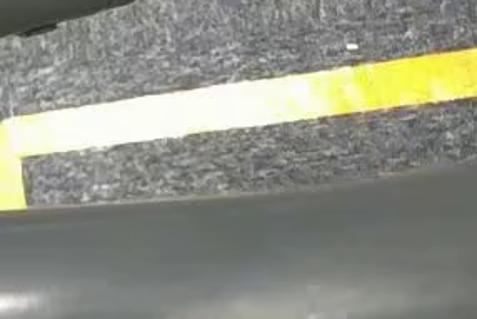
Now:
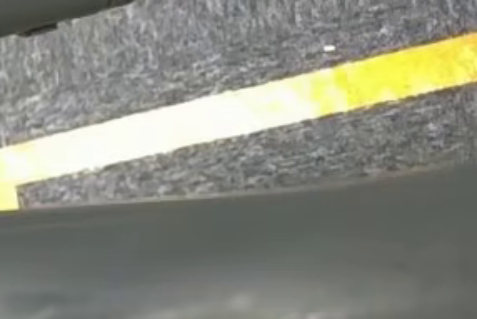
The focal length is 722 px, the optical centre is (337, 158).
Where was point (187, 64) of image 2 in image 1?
[206, 50]
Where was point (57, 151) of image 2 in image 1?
[66, 126]
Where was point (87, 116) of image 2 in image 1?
[99, 93]
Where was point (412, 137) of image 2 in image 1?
[429, 144]
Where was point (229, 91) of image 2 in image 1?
[246, 80]
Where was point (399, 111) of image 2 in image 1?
[417, 116]
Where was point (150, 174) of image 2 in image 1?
[159, 158]
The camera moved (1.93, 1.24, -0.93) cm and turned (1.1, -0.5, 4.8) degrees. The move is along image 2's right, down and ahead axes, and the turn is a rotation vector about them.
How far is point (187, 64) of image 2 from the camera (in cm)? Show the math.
Match in image 1: (206, 50)
Lens distortion: small
Without the rotation = (206, 50) rotated by (-1.1, 0.5, -4.8) degrees = (205, 75)
Shift in x = 205 - 187 = 18 px
Pixels from centre = 205 - 337 = -132 px
Depth = (focal length * move right - pixels from centre * move ahead) / shift = (722 * 1.93 - (-132) * (-0.93)) / 18 = (1393.46 - 122.76) / 18 = 1270.7 / 18 = 70.6 cm
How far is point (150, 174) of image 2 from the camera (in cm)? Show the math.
Match in image 1: (159, 158)
Lens distortion: small
Without the rotation = (159, 158) rotated by (-1.1, 0.5, -4.8) degrees = (167, 186)
Shift in x = 167 - 150 = 17 px
Pixels from centre = 167 - 337 = -170 px
Depth = (focal length * move right - pixels from centre * move ahead) / shift = (722 * 1.93 - (-170) * (-0.93)) / 17 = (1393.46 - 158.1) / 17 = 1235.36 / 17 = 72.7 cm
